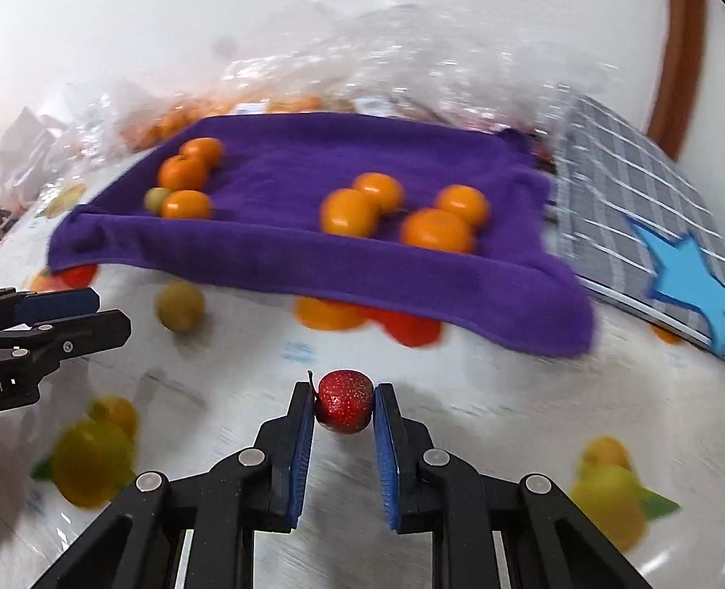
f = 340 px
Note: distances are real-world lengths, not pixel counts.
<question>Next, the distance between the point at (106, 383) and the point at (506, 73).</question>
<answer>About 16.7 inches</answer>
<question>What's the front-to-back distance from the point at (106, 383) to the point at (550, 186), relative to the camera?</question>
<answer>About 3.1 inches</answer>
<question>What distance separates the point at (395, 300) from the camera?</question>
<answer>About 6.9 inches</answer>
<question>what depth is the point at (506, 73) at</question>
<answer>About 10.7 inches</answer>
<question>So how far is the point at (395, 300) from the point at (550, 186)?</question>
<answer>About 6.1 inches</answer>
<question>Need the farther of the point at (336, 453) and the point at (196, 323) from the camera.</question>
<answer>The point at (196, 323)</answer>
